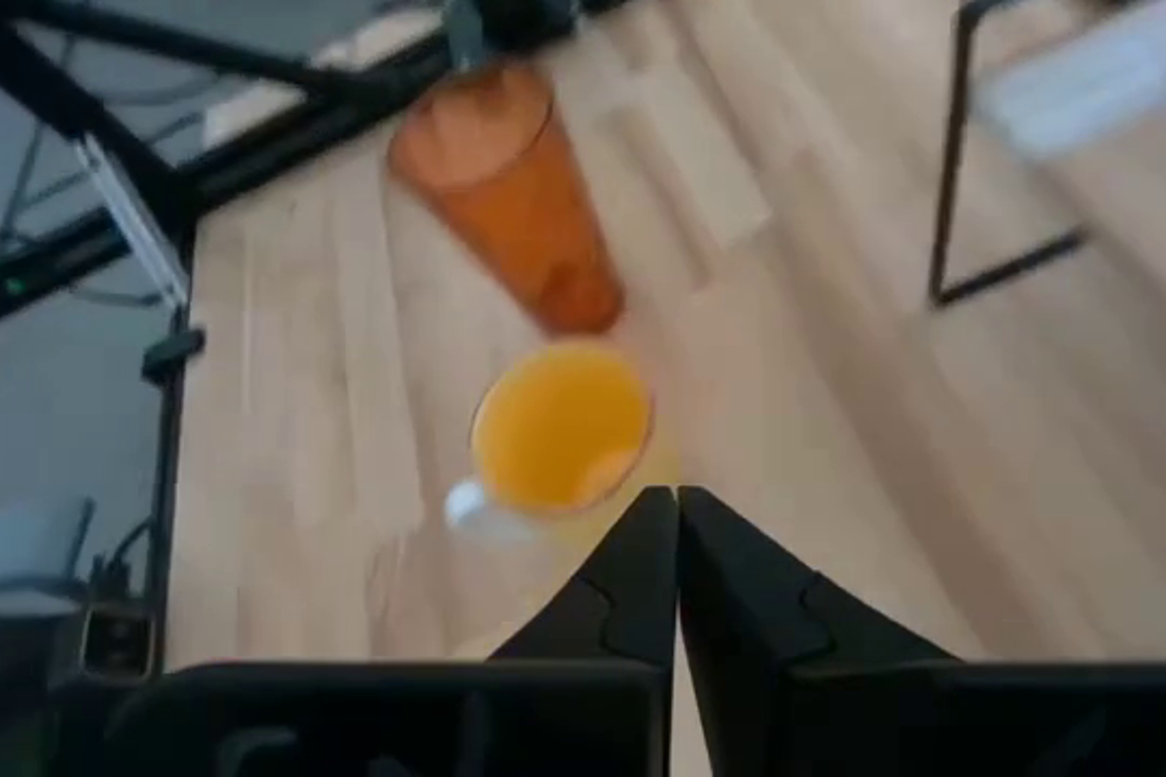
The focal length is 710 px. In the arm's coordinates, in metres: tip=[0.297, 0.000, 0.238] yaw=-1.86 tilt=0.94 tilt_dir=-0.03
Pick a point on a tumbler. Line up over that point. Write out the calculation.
Tumbler: pixel (517, 197)
Spot straight below the gripper: (819, 705)
Error right in the picture: about -0.101 m
Error up in the picture: about 0.212 m
Picture right, in the arm's axes = (cos(yaw), sin(yaw)) = (cos(-1.86), sin(-1.86)) = (-0.285, -0.958)
Picture up, in the arm's axes = (-sin(yaw), cos(yaw)) = (0.958, -0.285)
Move = error right * picture right + error up * picture up = -0.101 * (-0.285, -0.958) + 0.212 * (0.958, -0.285) = (0.232, 0.036) m
Goal = tip + move = (0.297, 0.000) + (0.232, 0.036) = (0.529, 0.036) m
Distance to move = sqrt(0.232^2 + 0.036^2) = 0.235 m
Already lined up (within 0.02 m)? 0.235 >= 0.02, so no
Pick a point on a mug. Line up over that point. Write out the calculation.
Mug: pixel (560, 434)
Spot straight below the gripper: (819, 705)
Error right in the picture: about -0.098 m
Error up in the picture: about 0.113 m
Picture right, in the arm's axes = (cos(yaw), sin(yaw)) = (cos(-1.86), sin(-1.86)) = (-0.285, -0.958)
Picture up, in the arm's axes = (-sin(yaw), cos(yaw)) = (0.958, -0.285)
Move = error right * picture right + error up * picture up = -0.098 * (-0.285, -0.958) + 0.113 * (0.958, -0.285) = (0.136, 0.062) m
Goal = tip + move = (0.297, 0.000) + (0.136, 0.062) = (0.433, 0.062) m
Distance to move = sqrt(0.136^2 + 0.062^2) = 0.149 m
Already lined up (within 0.02 m)? 0.149 >= 0.02, so no
